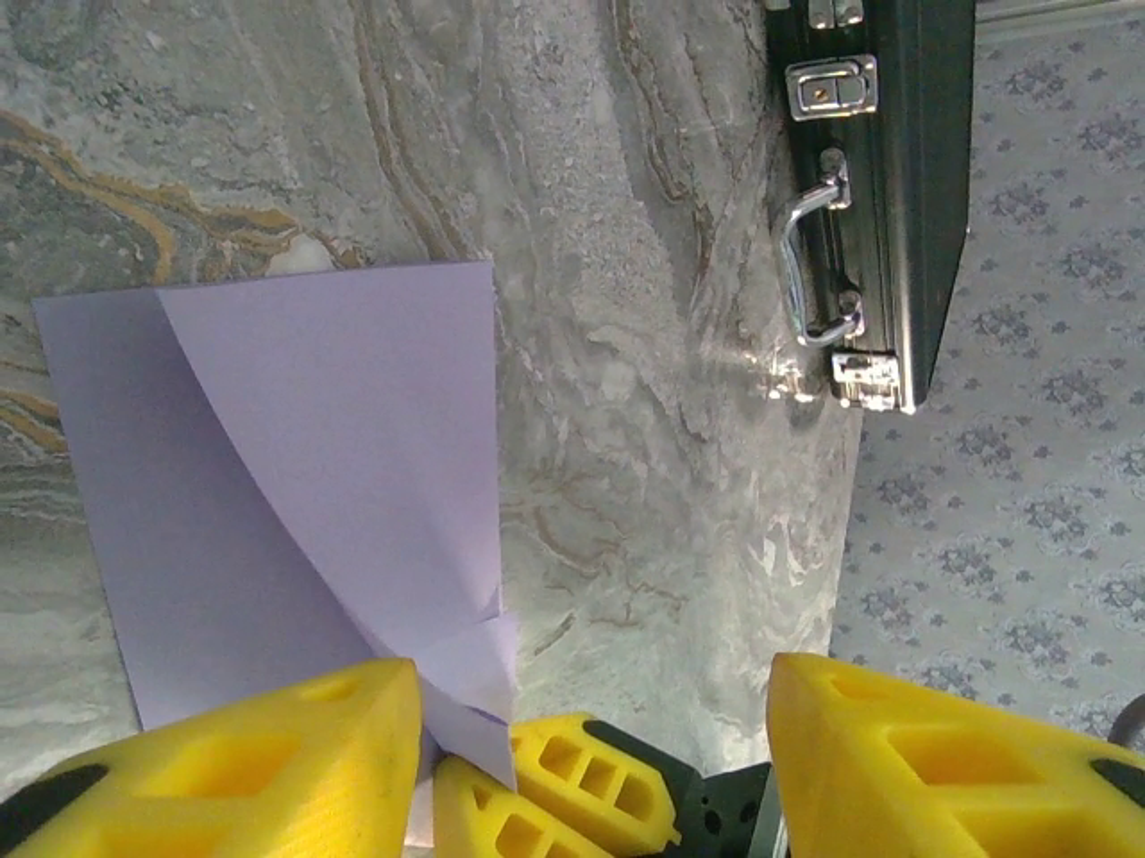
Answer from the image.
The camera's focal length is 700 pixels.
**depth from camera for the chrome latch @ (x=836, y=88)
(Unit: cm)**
32.3cm

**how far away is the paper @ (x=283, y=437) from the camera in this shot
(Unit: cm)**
14.5cm

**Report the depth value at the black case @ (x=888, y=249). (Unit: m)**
0.387m

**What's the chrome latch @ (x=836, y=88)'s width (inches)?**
1.0in

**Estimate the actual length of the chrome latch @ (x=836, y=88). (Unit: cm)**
3.9cm

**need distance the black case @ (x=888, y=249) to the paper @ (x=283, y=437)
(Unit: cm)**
35.0cm

